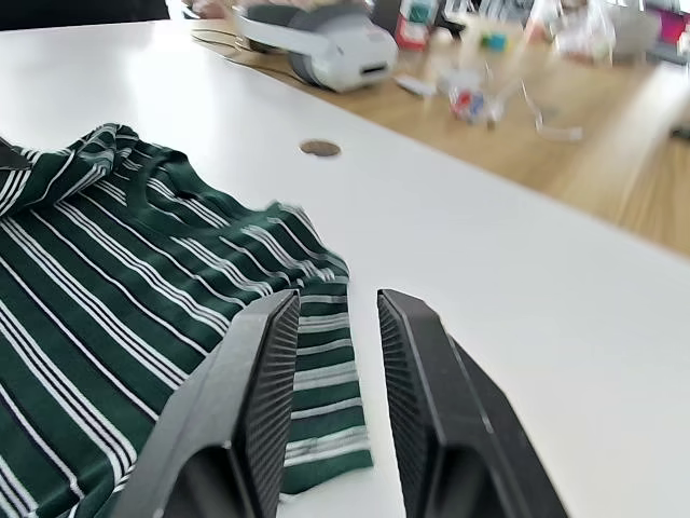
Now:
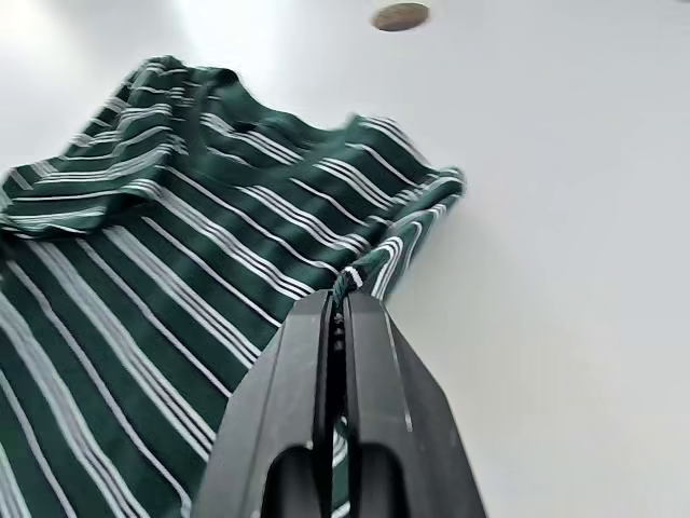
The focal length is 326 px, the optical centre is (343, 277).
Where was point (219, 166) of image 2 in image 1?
[156, 219]
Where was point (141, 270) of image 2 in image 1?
[65, 290]
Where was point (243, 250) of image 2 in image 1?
[165, 284]
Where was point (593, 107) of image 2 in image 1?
[438, 223]
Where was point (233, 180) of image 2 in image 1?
[166, 231]
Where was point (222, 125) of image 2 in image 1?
[166, 190]
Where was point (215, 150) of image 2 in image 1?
[155, 207]
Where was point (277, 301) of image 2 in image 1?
[190, 324]
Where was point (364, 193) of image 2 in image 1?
[275, 254]
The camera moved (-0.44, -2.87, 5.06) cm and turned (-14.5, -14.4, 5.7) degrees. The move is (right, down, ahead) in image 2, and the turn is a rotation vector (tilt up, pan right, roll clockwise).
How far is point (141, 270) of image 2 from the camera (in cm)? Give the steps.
Same point in image 1: (65, 290)
Lens distortion: small
Without the rotation = (65, 290) rotated by (14.5, 14.4, -5.7) degrees = (180, 231)
Disparity in x = 180 - 141 = 39 px
Pixels from centre = 180 - 343 = -163 px
Depth = (focal length * move right - pixels from centre * move ahead) / disparity = (326 * (-0.44) - (-163) * 5.06) / 39 = (-143.44 - (-824.78)) / 39 = 681.34 / 39 = 17.5 cm
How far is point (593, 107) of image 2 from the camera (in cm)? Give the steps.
Same point in image 1: (438, 223)
Lens distortion: small
Without the rotation = (438, 223) rotated by (14.5, 14.4, -5.7) degrees = (538, 103)
Disparity in x = 538 - 593 = -55 px
Pixels from centre = 538 - 343 = 195 px
Depth = (focal length * move right - pixels from centre * move ahead) / disparity = (326 * (-0.44) - 195 * 5.06) / (-55) = (-143.44 - 986.7) / (-55) = -1130.14 / (-55) = 20.5 cm
